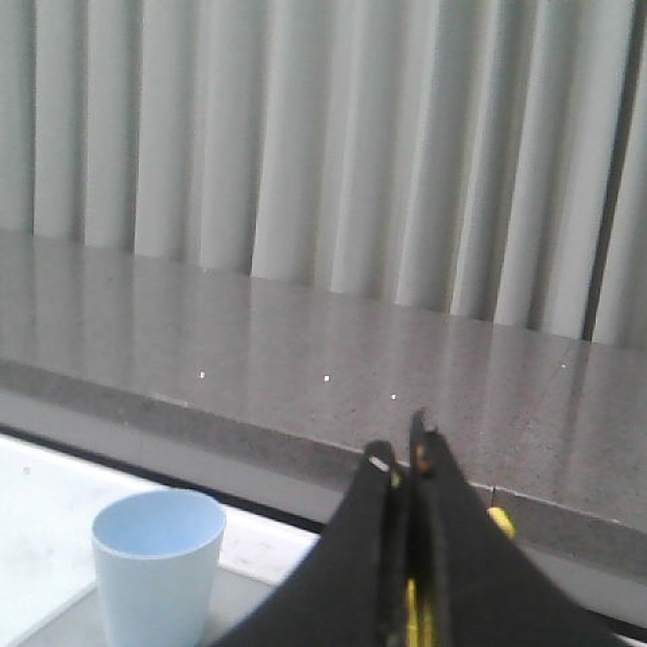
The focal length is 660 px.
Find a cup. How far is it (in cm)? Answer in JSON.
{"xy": [158, 539], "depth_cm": 42.0}
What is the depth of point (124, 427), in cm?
68.4
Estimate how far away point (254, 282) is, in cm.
122.6
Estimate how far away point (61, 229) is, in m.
1.46
